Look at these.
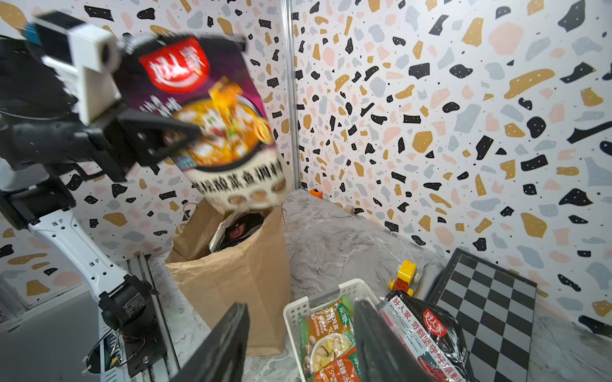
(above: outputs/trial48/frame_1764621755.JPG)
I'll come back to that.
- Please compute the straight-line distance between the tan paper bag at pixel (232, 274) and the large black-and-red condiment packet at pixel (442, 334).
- Somewhere around 0.375 meters.
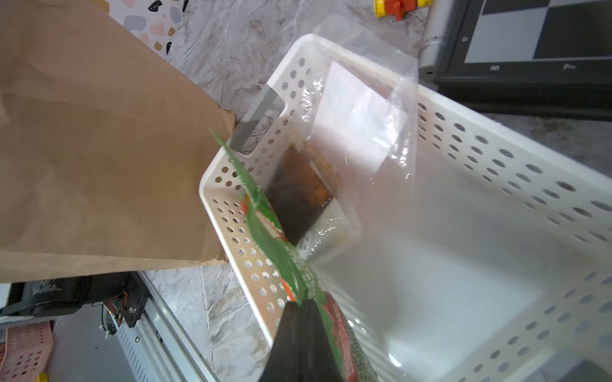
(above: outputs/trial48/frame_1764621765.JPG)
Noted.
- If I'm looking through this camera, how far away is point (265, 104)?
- It's roughly 0.241 meters from the lens.
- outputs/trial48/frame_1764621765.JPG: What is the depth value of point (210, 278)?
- The depth is 0.334 meters.
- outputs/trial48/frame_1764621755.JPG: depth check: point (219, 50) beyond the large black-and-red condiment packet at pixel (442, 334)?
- No
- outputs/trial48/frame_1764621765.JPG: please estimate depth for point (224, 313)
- Close to 0.305 meters.
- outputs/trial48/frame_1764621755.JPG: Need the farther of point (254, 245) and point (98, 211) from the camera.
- My answer is point (98, 211).
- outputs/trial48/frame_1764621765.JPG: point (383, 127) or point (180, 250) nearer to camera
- It's point (383, 127).
